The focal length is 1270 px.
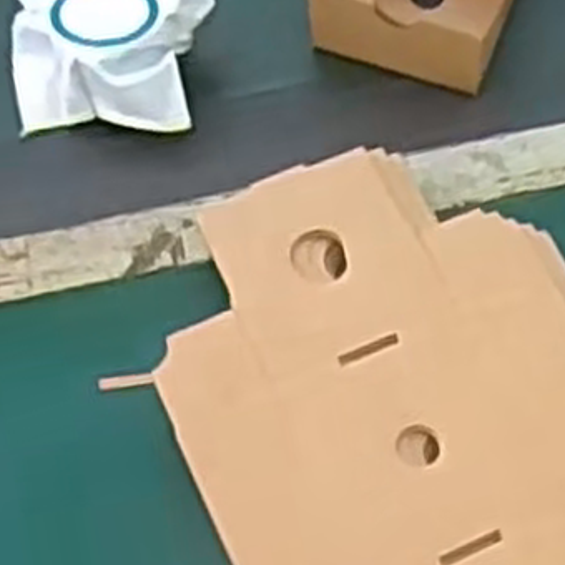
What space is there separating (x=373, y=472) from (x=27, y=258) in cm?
21.6

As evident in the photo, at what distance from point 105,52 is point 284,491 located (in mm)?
255

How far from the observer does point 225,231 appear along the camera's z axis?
24.90 inches

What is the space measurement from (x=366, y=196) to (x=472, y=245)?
0.191 feet

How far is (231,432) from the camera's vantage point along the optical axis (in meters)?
0.58

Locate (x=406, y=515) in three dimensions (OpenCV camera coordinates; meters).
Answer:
(0.054, 0.103, 0.553)

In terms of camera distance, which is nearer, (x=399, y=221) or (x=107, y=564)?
(x=107, y=564)

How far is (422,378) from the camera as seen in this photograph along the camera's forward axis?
1.918 feet

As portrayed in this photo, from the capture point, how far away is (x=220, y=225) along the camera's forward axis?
2.084ft

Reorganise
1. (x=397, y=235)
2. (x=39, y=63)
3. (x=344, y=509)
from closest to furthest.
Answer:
1. (x=344, y=509)
2. (x=397, y=235)
3. (x=39, y=63)

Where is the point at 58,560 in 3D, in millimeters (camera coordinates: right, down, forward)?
(-98, 123, 565)

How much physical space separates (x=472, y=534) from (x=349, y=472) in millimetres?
62

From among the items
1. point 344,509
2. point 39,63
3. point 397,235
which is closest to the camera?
point 344,509

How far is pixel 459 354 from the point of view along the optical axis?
0.59 m

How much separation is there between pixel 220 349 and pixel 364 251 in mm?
85

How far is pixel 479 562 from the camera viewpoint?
540 mm

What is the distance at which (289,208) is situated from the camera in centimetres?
63.4

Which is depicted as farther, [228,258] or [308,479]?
[228,258]

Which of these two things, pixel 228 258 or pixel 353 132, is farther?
pixel 353 132

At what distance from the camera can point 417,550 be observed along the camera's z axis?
544 millimetres

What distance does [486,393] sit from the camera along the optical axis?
1.891 feet

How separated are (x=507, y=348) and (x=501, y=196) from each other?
10.3 cm

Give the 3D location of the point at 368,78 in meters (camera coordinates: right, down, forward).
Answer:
(0.049, -0.114, 0.734)
